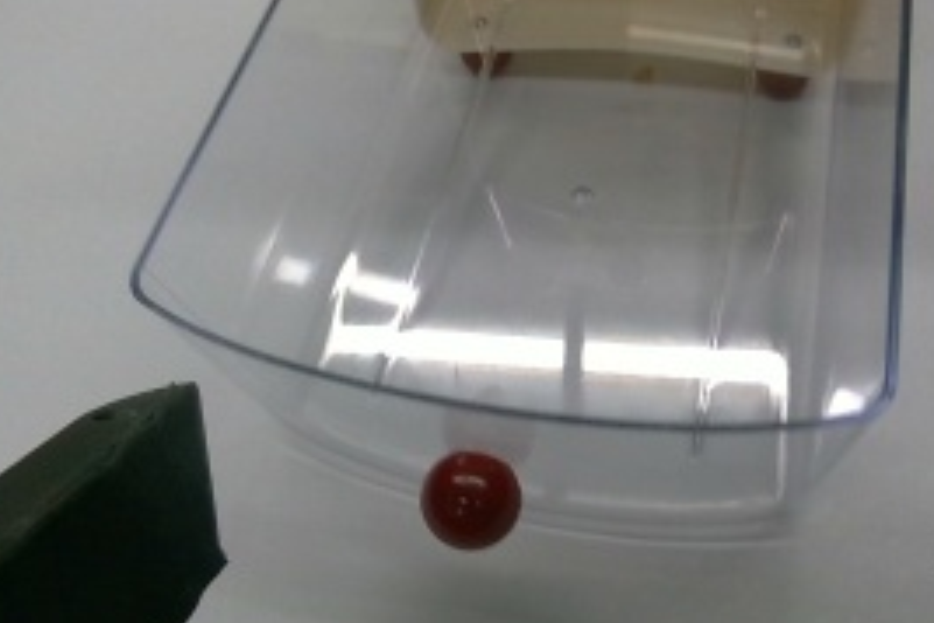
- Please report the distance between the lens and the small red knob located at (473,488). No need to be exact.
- It's about 0.13m away.
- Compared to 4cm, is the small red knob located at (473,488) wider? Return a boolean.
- false
